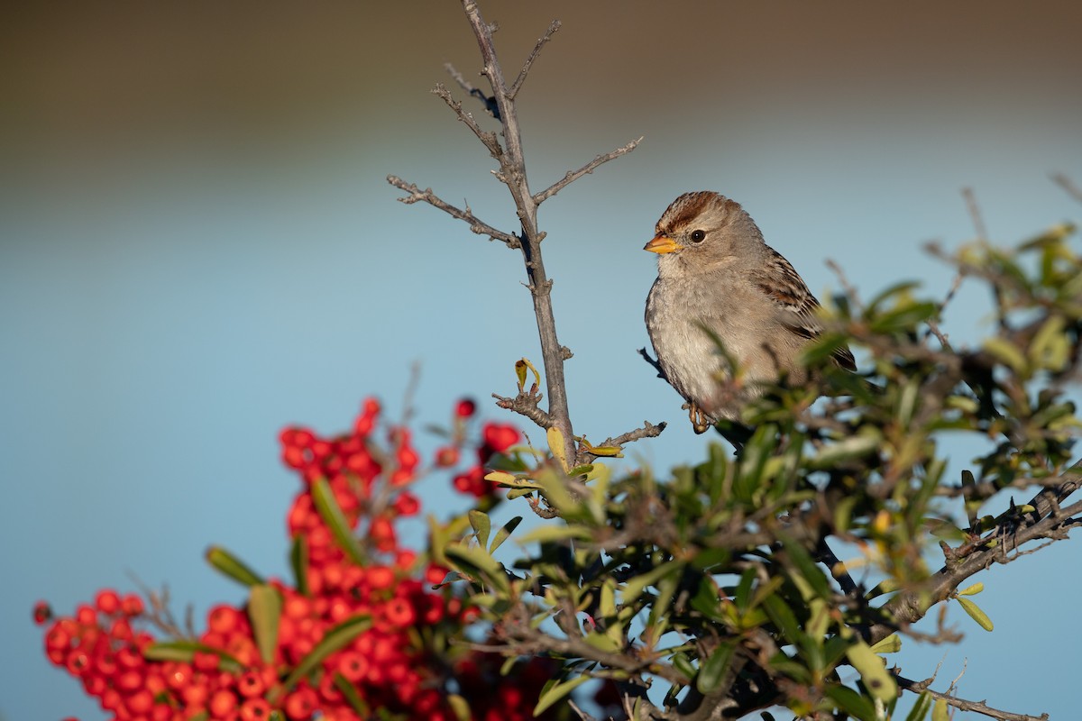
The actual length of the thin twig at (451, 211) is close to 0.048 m.
From the lens, the thin twig at (451, 211) is about 0.527 m away.
